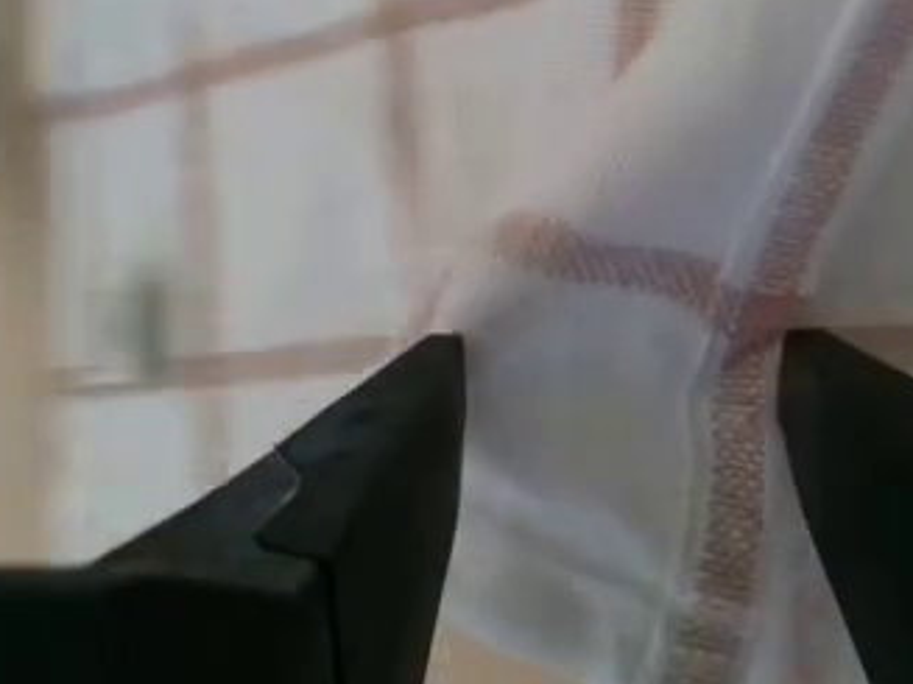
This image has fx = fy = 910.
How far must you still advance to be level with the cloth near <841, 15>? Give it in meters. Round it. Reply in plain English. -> In the gripper's forward direction, the gap from the tips to the cloth near <841, 15> measures 0.02 meters.
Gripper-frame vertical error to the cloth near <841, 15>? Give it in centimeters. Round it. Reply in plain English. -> For the arm to point straight at the cloth near <841, 15>, its up/down shift in the gripper's frame is 4 centimeters up.
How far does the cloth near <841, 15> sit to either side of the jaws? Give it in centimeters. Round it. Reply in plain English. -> Laterally, the cloth near <841, 15> lies away from the gripper tips by 3 centimeters right.
